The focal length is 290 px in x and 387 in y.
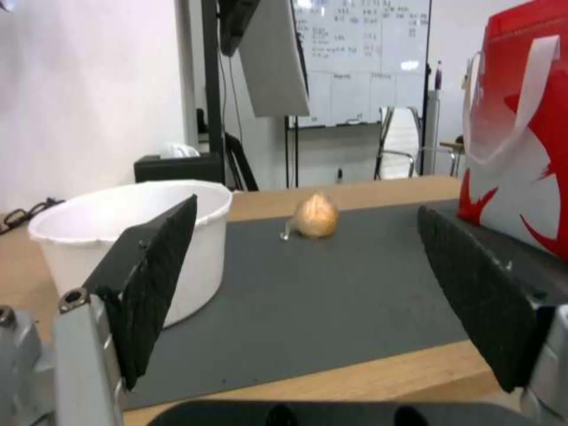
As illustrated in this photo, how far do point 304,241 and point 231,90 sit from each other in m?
2.600

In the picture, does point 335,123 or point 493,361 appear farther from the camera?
point 335,123

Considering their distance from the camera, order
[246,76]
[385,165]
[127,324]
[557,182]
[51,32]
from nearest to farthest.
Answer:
[127,324]
[557,182]
[51,32]
[246,76]
[385,165]

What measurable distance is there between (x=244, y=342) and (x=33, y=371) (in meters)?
0.240

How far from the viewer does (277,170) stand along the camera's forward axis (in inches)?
124.14

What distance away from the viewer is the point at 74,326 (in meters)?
0.068

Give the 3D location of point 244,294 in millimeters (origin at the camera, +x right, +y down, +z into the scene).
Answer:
(-51, 79, 377)

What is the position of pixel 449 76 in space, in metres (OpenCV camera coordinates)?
(1.930, -1.197, 3.291)

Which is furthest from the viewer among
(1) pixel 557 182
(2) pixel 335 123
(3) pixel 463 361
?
(2) pixel 335 123

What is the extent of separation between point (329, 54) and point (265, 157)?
1008mm

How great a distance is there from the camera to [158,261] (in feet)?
0.315

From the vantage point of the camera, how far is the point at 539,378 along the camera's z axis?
71 mm

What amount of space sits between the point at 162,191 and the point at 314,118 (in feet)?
8.525

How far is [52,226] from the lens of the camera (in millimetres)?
355

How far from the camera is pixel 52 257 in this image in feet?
0.932

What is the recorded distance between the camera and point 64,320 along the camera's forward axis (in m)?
0.069

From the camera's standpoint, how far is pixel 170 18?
2.391 ft

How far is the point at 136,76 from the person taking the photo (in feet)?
2.405

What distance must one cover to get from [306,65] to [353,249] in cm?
258.1

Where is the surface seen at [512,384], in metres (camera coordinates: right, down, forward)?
(0.063, 0.035, 0.078)

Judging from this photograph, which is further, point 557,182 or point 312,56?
point 312,56

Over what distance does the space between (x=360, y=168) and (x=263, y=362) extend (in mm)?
3291

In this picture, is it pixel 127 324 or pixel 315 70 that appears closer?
pixel 127 324
